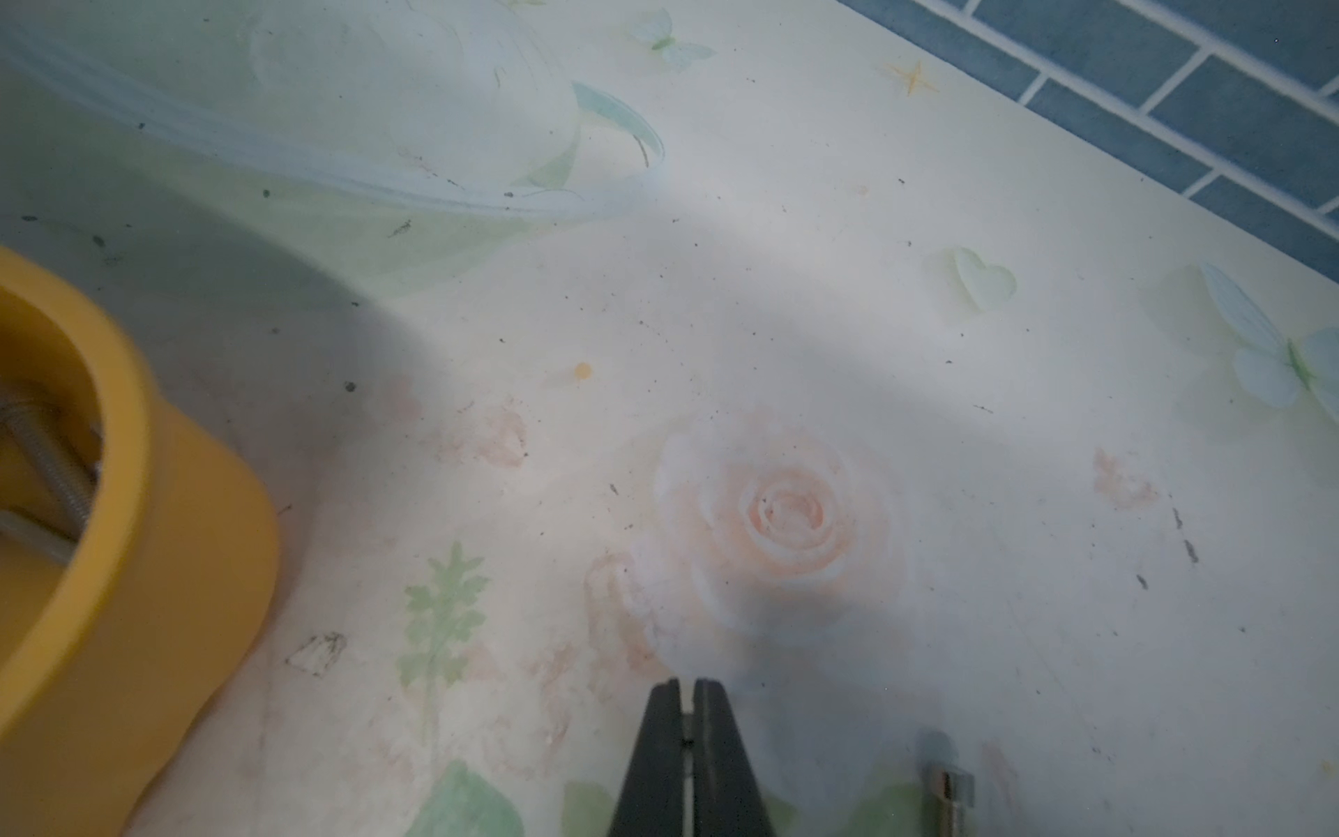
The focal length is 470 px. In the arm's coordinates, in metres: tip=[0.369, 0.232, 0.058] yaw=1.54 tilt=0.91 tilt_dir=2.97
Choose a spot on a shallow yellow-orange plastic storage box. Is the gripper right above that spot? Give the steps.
Shallow yellow-orange plastic storage box: pixel (127, 635)
Going straight down, the gripper lands at: (649, 689)
Gap right in the picture ~ -0.092 m
Gap up in the picture ~ 0.009 m
Picture right, in the arm's axes = (cos(yaw), sin(yaw)) = (cos(1.54), sin(1.54)) = (0.031, 1.000)
Picture up, in the arm's axes = (-sin(yaw), cos(yaw)) = (-1.000, 0.031)
Move = gap right * picture right + gap up * picture up = -0.092 * (0.031, 1.000) + 0.009 * (-1.000, 0.031) = (-0.012, -0.092) m
Target = tip + move = (0.369, 0.232) + (-0.012, -0.092) = (0.357, 0.140) m
Length of the move = sqrt((-0.012)**2 + (-0.092)**2) = 0.093 m
Lined up (within 0.02 m)? 0.093 >= 0.02, so no
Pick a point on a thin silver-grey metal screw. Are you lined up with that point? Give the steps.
Thin silver-grey metal screw: pixel (950, 782)
Going straight down, the gripper lands at: (649, 689)
Gap right in the picture ~ 0.088 m
Gap up in the picture ~ -0.022 m
Picture right, in the arm's axes = (cos(yaw), sin(yaw)) = (cos(1.54), sin(1.54)) = (0.031, 1.000)
Picture up, in the arm's axes = (-sin(yaw), cos(yaw)) = (-1.000, 0.031)
Move = gap right * picture right + gap up * picture up = 0.088 * (0.031, 1.000) + (-0.022) * (-1.000, 0.031) = (0.025, 0.087) m
Target = tip + move = (0.369, 0.232) + (0.025, 0.087) = (0.394, 0.319) m
Length of the move = sqrt(0.025**2 + 0.087**2) = 0.091 m
Lined up (within 0.02 m)? 0.091 >= 0.02, so no
